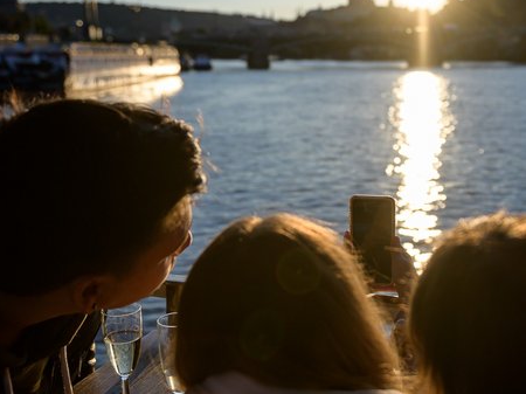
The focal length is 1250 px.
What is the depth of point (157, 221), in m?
1.926
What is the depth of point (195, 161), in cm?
193.2
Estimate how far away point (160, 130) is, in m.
1.929
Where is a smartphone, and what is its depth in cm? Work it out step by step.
Pixel: (373, 233)
Edges: (368, 195), (380, 283)
Size in the image = sqrt((380 - 368)^2 + (283 - 195)^2) = 89 px
True size ≈ 14.5 cm
Distance = focal length * true size / size in the image = 1250 * 14.5 / 89 = 203.7 cm
